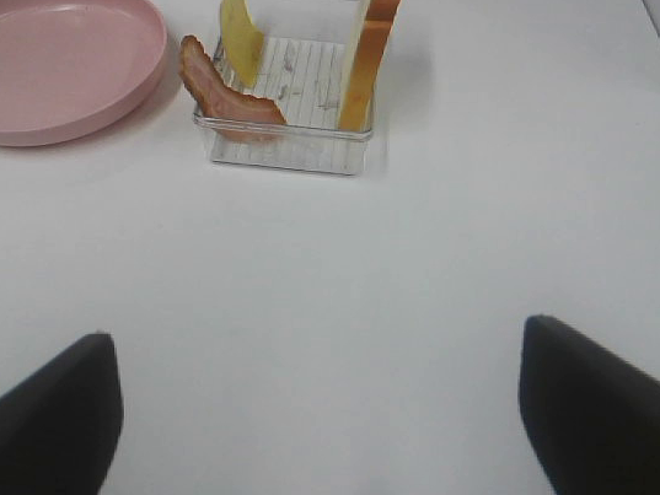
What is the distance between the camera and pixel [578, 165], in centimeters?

49.6 centimeters

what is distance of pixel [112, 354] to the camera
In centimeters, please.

11.5 centimeters

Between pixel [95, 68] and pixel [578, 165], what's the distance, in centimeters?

41.4 centimeters

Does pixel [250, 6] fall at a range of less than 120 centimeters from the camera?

yes

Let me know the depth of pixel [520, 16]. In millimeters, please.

617 millimeters

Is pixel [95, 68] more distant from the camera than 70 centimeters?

no

